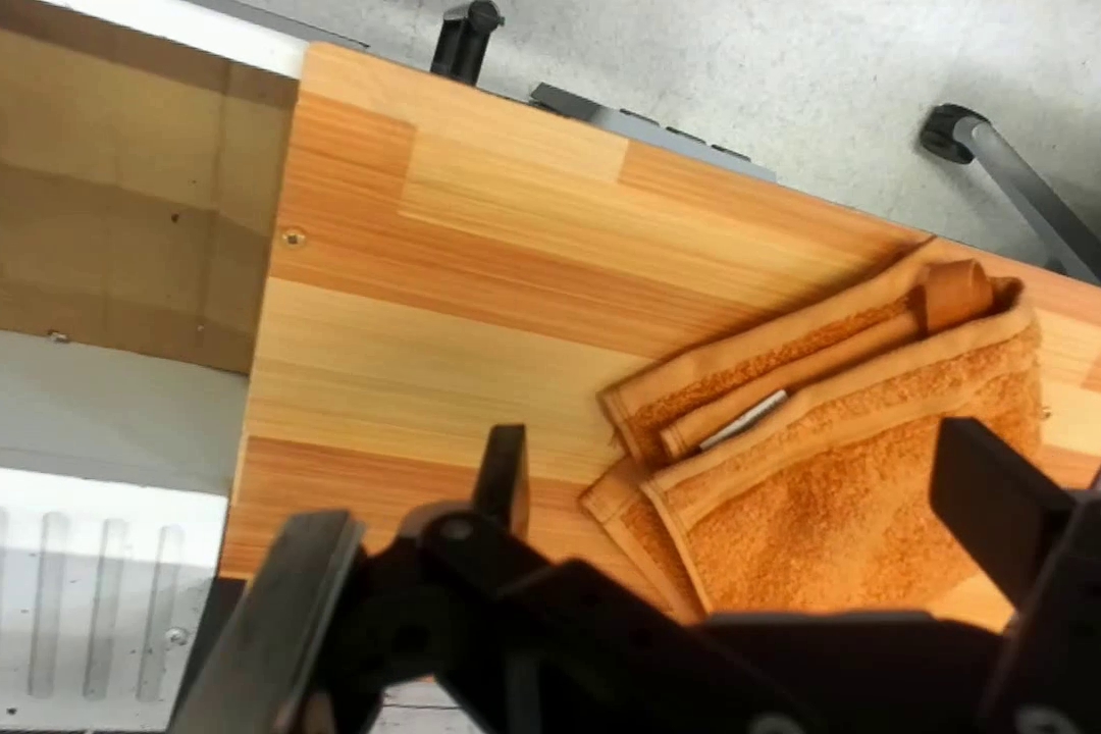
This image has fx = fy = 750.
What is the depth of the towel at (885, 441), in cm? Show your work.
Real size ≈ 19.2 cm
Endpoints: (630, 556), (1037, 373)
Size in pixels = √((1037 - 630)² + (556 - 373)²) = 446 px
Distance from the camera = focal length · real size / size in pixels = 750 · 19.2 / 446 = 32.3 cm
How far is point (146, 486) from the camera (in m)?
0.266
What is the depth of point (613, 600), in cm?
9.0
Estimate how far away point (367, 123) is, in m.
0.234
